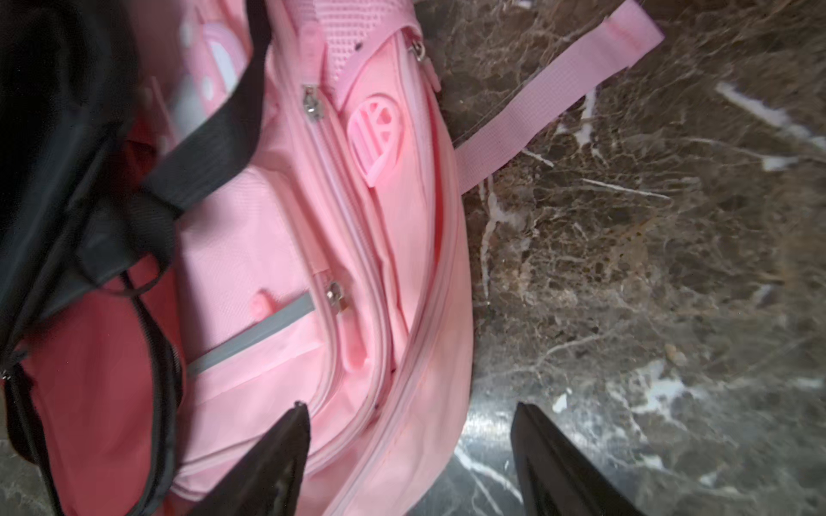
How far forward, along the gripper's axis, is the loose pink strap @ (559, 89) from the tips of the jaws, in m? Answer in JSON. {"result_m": 0.114}
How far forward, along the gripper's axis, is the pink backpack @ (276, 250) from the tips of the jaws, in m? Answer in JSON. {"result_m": 0.088}
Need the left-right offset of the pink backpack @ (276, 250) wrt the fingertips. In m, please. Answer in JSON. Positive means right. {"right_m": -0.079}
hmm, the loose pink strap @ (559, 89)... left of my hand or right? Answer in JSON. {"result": "right"}
